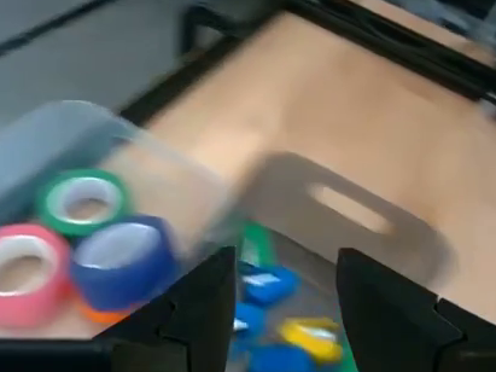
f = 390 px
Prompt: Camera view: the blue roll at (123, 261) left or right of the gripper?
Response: Left.

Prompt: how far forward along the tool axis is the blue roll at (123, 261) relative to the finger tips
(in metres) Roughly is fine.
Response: ~0.10 metres.

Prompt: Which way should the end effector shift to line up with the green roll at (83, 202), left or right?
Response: Left.

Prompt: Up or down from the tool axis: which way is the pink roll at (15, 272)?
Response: Down.

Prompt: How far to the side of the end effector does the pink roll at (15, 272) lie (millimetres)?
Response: 171 millimetres left.

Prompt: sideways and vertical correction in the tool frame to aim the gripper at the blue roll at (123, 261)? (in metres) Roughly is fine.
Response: 0.08 metres left / 0.06 metres down.

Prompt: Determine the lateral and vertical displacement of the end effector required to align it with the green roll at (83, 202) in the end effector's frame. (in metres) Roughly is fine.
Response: 0.14 metres left / 0.05 metres down.

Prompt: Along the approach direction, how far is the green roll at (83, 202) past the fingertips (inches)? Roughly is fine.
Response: ~7 inches.

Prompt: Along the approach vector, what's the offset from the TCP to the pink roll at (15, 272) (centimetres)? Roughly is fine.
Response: ~13 centimetres.

